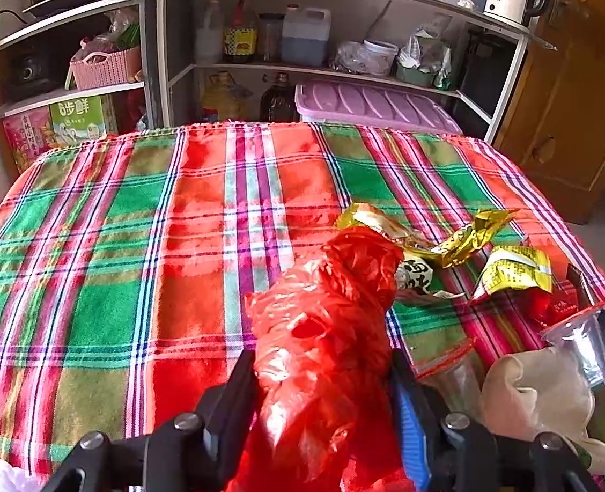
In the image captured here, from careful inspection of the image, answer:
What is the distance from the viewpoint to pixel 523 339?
0.169 m

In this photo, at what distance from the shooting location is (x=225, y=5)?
84.9cm

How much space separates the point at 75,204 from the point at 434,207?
0.981ft

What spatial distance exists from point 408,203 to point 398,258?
15.2 centimetres

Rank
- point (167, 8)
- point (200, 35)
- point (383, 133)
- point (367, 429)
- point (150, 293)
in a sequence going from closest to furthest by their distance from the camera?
1. point (367, 429)
2. point (150, 293)
3. point (383, 133)
4. point (167, 8)
5. point (200, 35)

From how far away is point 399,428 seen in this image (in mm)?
81

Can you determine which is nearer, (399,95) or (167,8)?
(167,8)

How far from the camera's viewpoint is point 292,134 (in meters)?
0.301

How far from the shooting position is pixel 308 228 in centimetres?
21.9

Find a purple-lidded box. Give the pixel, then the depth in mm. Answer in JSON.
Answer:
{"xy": [378, 105], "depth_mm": 977}

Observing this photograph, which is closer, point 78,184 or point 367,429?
point 367,429

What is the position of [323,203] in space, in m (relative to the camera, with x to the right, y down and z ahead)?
(0.015, -0.031, 0.237)

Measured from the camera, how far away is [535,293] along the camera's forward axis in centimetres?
17.1

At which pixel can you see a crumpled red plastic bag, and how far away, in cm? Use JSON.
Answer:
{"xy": [319, 333], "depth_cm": 9.1}

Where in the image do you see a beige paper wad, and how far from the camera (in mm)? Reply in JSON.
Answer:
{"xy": [539, 392], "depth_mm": 104}

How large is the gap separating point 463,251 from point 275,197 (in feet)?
0.440

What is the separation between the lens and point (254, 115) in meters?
1.185

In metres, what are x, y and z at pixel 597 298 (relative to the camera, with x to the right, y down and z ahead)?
(0.257, 0.039, 0.199)

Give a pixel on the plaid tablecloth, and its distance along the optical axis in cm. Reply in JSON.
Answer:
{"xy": [110, 236], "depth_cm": 20.1}

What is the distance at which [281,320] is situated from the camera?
10.1 cm

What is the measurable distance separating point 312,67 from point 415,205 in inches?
37.45
